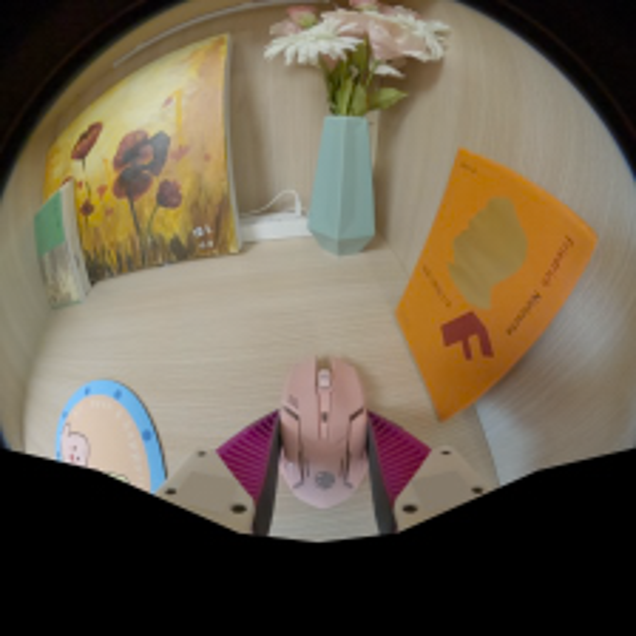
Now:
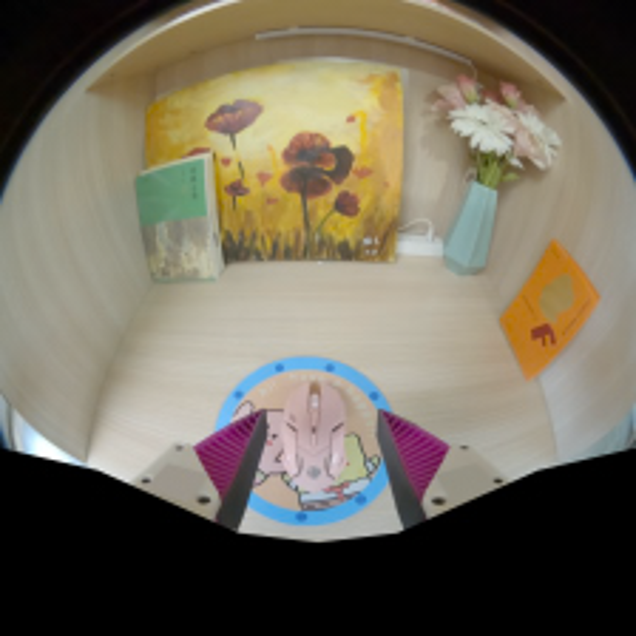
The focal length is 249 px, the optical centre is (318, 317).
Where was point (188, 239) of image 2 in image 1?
[59, 266]
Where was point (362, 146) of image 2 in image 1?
[177, 125]
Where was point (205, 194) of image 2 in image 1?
[63, 221]
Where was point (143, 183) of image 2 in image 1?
[36, 221]
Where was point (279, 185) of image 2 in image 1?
[112, 194]
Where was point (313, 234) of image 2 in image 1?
[145, 237]
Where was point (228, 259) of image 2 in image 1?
[92, 279]
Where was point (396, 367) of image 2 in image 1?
[181, 399]
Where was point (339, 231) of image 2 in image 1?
[167, 227]
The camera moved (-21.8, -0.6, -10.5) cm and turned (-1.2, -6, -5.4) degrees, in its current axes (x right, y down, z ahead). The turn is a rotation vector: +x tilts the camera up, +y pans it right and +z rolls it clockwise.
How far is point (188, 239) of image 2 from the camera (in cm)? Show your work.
Match in image 1: (59, 266)
Lens distortion: too large to triangulate
Estimated depth ≈ 39.9 cm
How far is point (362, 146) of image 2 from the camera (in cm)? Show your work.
Match in image 1: (177, 125)
Lens distortion: too large to triangulate
Estimated depth ≈ 33.3 cm
